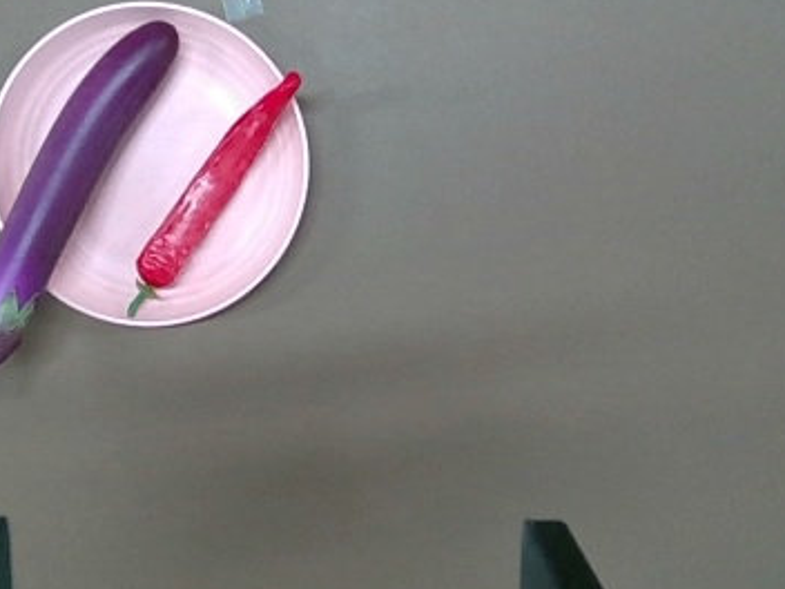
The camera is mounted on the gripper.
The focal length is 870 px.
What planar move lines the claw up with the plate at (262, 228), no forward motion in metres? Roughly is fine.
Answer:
left 0.03 metres and up 0.02 metres
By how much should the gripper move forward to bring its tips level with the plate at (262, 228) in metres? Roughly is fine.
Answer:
0.38 metres
